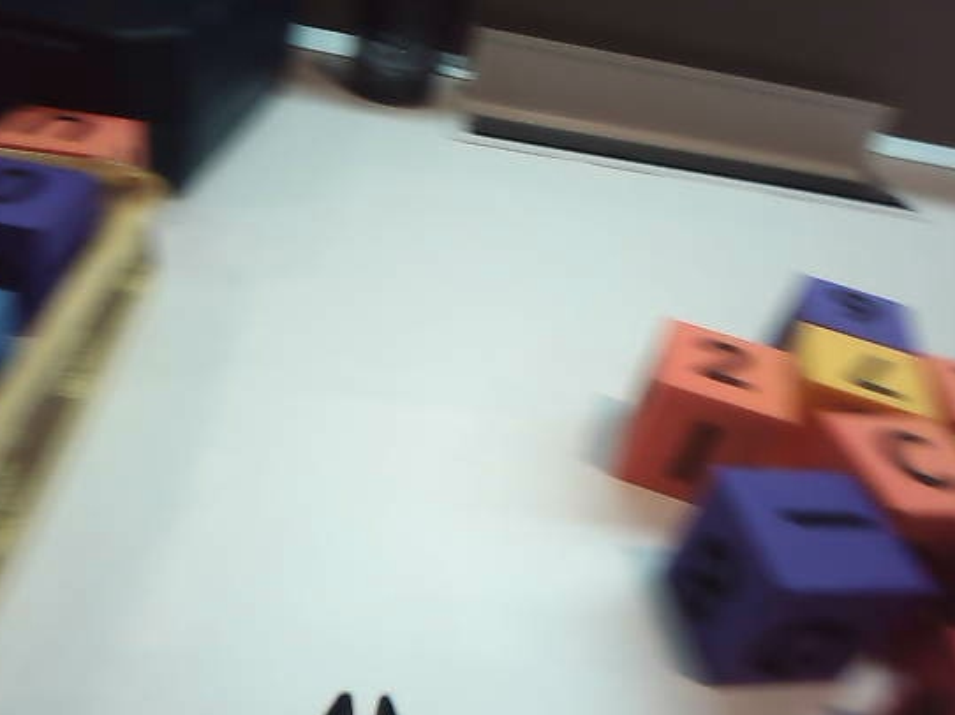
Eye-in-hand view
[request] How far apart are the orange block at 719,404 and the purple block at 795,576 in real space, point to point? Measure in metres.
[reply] ~0.081 metres
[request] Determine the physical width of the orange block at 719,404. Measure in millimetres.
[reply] ~53 millimetres
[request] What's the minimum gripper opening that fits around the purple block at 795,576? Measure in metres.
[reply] ~0.072 metres
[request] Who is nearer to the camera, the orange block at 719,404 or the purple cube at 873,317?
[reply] The orange block
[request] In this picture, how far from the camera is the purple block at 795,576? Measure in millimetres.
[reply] ~225 millimetres
